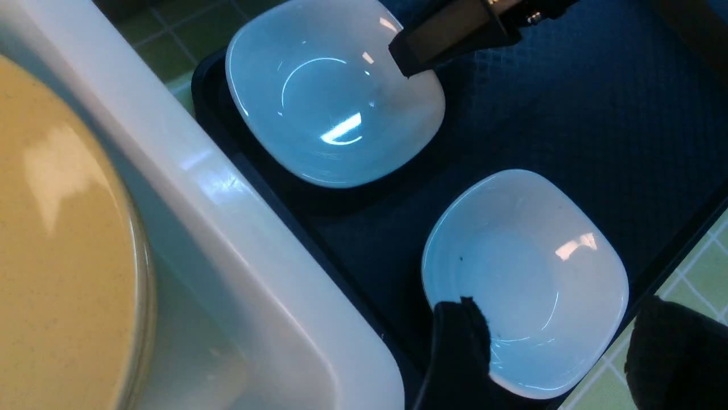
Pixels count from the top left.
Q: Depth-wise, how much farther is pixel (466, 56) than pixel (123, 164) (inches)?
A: 7.1
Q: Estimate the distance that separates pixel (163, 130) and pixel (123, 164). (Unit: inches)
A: 1.7
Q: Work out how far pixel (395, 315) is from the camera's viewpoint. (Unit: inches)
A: 12.5
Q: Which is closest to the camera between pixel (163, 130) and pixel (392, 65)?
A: pixel (163, 130)
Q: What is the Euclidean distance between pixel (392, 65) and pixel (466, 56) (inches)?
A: 2.8
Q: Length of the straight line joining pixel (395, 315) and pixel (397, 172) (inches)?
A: 3.7
